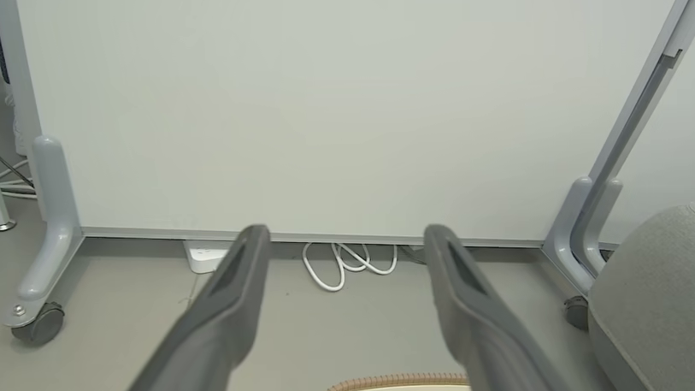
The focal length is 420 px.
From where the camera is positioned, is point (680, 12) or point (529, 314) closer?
point (680, 12)

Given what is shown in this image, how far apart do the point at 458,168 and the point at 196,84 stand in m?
0.462

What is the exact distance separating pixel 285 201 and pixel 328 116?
0.173 m

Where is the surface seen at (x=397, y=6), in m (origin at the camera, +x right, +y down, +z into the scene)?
(0.070, -0.270, 0.601)

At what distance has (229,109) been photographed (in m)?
0.646

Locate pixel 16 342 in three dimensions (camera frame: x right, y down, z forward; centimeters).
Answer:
(-48.2, 21.4, 59.9)

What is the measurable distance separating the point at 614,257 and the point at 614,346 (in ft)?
0.456

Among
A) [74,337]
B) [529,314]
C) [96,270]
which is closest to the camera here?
[74,337]

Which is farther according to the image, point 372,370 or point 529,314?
point 529,314

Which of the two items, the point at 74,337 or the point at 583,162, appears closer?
the point at 74,337

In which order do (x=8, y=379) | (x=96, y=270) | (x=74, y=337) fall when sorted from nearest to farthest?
(x=8, y=379) < (x=74, y=337) < (x=96, y=270)

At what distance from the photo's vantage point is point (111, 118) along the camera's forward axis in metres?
0.627

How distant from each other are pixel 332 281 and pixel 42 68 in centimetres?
56.7

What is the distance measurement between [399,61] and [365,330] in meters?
0.448

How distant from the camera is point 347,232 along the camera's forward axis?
80.4cm

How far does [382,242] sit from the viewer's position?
2.705ft

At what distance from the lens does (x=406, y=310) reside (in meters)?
0.775

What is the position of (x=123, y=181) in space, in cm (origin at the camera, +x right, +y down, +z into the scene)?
(-36.2, -2.2, 68.2)

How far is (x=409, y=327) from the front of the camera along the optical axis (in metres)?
0.738

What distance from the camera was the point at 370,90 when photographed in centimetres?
66.1

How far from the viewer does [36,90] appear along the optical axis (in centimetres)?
59.1

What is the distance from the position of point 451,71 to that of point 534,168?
27.3 cm

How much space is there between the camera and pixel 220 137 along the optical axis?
2.185 ft
